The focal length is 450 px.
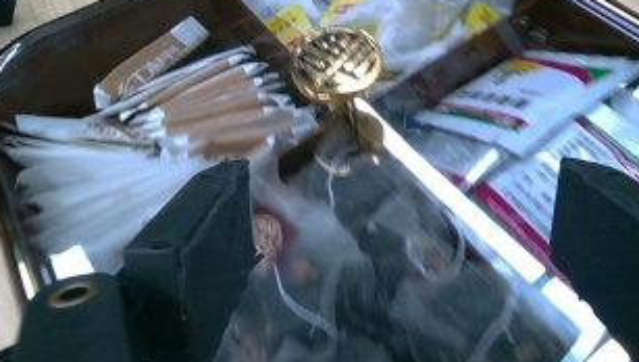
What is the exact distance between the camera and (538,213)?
0.508 ft

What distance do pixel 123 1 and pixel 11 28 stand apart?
155mm

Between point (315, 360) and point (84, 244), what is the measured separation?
0.094m

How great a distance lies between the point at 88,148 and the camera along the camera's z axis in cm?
19.4

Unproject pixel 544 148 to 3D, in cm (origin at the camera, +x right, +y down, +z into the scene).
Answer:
(8.5, -1.2, 16.4)

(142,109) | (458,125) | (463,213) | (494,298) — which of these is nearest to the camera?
(494,298)

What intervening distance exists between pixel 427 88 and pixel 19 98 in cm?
18.9

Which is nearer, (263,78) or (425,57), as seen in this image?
(425,57)

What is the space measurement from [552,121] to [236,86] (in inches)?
5.51

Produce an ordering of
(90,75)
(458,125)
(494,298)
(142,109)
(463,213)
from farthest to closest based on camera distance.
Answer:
(90,75)
(142,109)
(458,125)
(463,213)
(494,298)

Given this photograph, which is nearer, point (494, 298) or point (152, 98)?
point (494, 298)

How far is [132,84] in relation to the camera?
22.8cm

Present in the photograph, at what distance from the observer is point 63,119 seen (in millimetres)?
232

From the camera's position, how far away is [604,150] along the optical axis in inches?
6.26

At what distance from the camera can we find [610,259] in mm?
75

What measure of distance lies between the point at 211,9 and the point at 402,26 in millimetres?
111

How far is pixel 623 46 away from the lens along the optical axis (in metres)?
0.184

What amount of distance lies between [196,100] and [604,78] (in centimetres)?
18.0

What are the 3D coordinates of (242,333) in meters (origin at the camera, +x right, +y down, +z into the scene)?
(-0.023, 0.046, 0.144)

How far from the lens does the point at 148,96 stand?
0.730 ft

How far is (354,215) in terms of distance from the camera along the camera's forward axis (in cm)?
15.7

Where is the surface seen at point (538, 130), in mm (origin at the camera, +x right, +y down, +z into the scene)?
(83, -19, 164)

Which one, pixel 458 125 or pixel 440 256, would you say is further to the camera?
pixel 458 125
